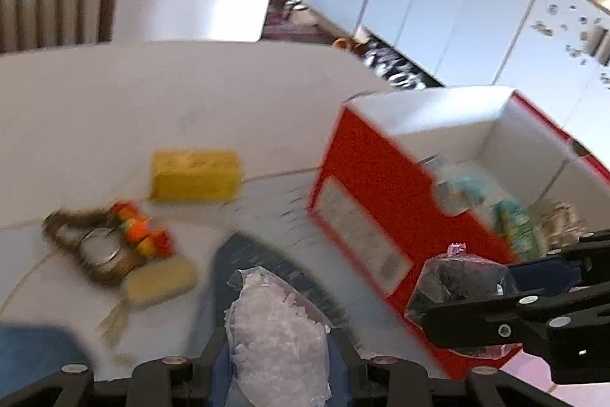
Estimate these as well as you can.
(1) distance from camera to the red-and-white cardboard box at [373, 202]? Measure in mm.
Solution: Somewhere near 322 millimetres.
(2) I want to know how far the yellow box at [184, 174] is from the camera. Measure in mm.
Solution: The camera is 337 millimetres from the yellow box at [184, 174].
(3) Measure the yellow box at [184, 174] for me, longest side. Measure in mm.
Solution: Somewhere around 69 millimetres.
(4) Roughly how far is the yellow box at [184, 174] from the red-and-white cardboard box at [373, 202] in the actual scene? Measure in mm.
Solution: Roughly 142 millimetres in a straight line.
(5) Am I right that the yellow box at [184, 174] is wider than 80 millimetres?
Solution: no
